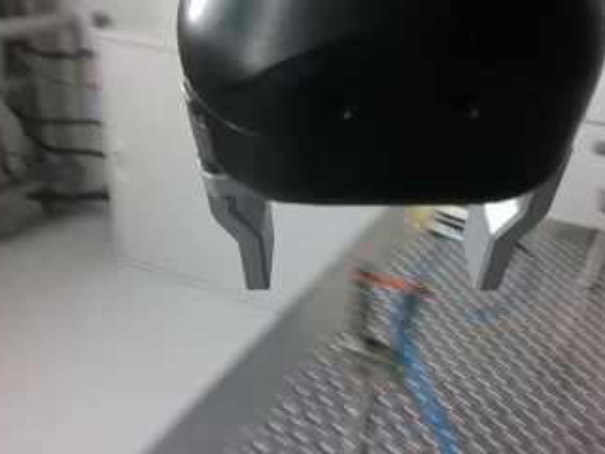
Estimate the distance from the camera to the spot at pixel (365, 110). 0.08 meters
Estimate the distance from the camera to the spot at pixel (295, 419). 0.40 meters
Estimate the distance from the camera to the spot at pixel (93, 17). 1.65 meters
Estimate the distance from the camera to the spot at pixel (178, 137). 1.57 meters
Estimate the distance from the camera to the spot at pixel (31, 48). 1.88 meters
Estimate the distance from the camera to the spot at pixel (320, 59). 0.08 meters
Taking 1.1 meters as the threshold, is the spot at pixel (169, 303) beyond it from the camera? yes
